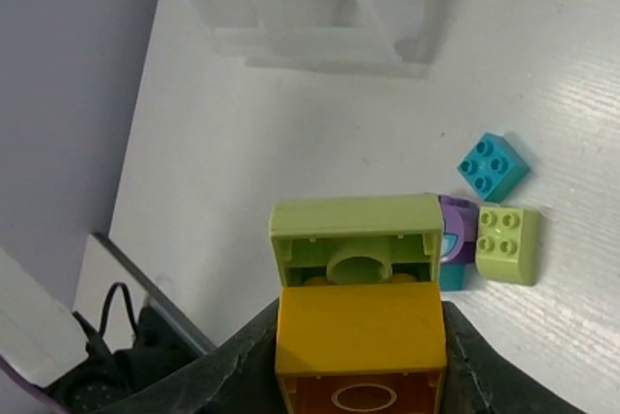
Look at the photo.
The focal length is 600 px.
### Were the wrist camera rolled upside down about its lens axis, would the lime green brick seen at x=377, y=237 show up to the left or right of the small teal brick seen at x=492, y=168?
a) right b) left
a

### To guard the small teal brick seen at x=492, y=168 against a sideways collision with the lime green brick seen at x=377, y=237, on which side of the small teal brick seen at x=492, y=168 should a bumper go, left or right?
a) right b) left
b

